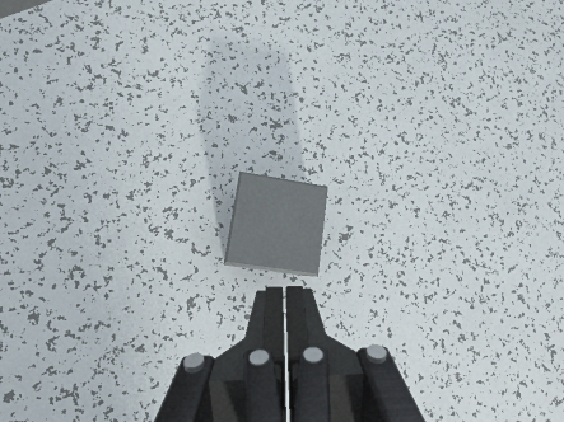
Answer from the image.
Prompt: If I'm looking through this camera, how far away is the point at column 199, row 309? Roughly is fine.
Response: approximately 213mm

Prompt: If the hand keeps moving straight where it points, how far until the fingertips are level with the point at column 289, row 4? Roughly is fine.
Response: approximately 200mm

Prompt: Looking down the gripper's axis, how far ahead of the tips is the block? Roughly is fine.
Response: approximately 69mm

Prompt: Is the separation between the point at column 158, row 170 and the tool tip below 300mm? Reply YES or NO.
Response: YES

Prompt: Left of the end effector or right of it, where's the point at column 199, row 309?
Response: left

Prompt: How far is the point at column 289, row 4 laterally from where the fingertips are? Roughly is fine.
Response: 8mm to the right

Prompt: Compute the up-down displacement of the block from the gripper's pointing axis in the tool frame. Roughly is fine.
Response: 3mm up

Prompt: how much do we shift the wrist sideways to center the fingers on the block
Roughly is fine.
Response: 3mm to the left

